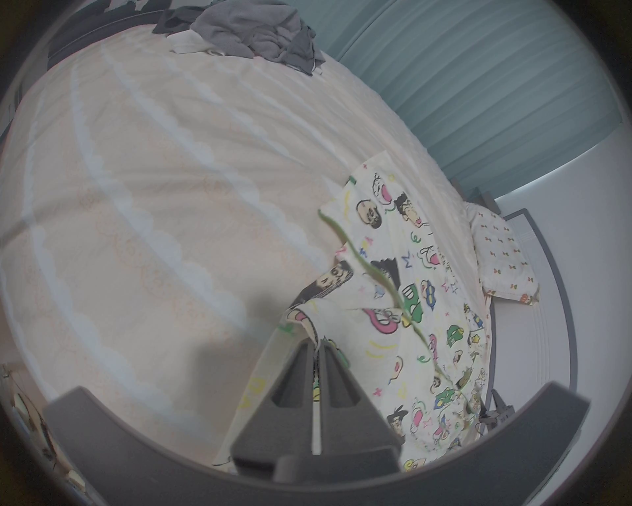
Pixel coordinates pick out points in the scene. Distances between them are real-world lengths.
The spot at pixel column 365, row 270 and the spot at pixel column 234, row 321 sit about 12 cm from each other.
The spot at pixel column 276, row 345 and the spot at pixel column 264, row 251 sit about 7 cm from each other.
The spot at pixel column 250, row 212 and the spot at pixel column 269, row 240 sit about 3 cm from each other.
